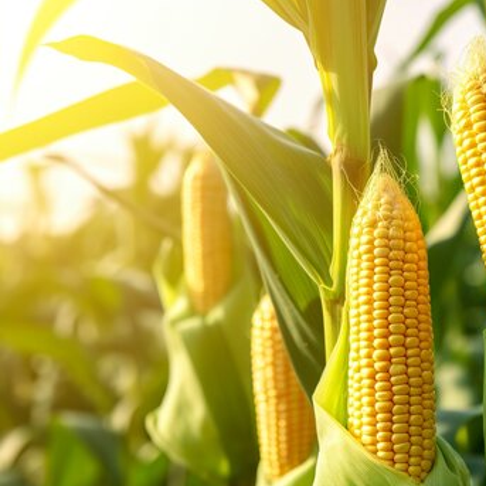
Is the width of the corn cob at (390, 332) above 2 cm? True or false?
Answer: true
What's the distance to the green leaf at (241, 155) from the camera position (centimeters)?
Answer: 76.4
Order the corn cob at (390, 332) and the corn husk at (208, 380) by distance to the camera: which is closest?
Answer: corn cob
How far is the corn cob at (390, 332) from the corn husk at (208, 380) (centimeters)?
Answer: 36.6
